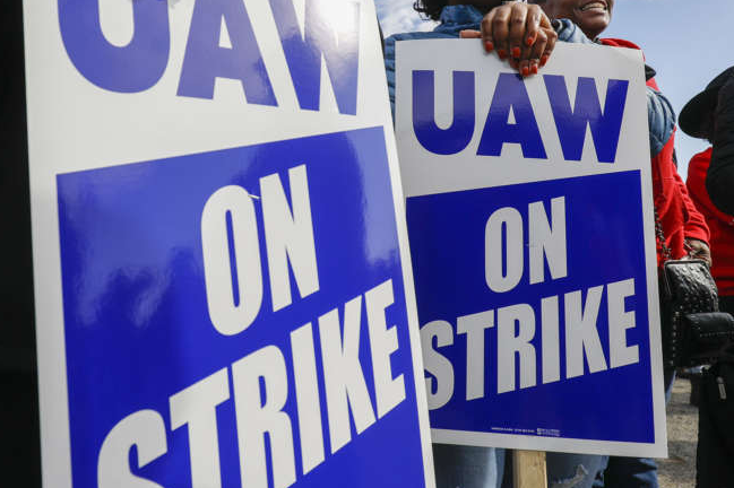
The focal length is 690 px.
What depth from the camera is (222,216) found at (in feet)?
2.64

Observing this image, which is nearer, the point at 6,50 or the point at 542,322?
the point at 6,50

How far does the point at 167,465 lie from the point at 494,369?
0.98 m

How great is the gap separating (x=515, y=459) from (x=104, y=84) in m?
1.24

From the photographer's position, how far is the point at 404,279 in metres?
0.98

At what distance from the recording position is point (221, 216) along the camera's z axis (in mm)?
802

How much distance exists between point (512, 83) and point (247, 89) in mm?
935

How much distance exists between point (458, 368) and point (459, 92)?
2.03ft

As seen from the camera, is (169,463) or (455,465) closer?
(169,463)

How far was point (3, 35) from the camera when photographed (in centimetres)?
77

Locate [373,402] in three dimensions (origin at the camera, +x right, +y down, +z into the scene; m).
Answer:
(0.00, 0.20, 0.93)

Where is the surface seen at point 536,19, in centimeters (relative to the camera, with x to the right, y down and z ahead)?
(38, -51, 160)

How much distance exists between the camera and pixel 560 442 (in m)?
1.59

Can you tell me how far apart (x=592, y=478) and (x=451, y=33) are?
1.18m

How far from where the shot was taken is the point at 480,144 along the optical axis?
1604 millimetres

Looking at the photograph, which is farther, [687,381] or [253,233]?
[687,381]

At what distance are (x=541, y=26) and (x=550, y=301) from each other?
621 millimetres

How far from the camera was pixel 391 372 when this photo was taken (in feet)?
3.13

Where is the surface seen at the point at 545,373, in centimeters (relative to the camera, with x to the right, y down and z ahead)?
(38, 28, 161)

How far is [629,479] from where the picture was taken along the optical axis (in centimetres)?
231

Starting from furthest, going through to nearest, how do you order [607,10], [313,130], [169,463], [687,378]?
1. [687,378]
2. [607,10]
3. [313,130]
4. [169,463]

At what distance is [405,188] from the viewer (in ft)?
5.23

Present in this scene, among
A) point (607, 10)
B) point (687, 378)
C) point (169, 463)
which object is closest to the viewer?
point (169, 463)
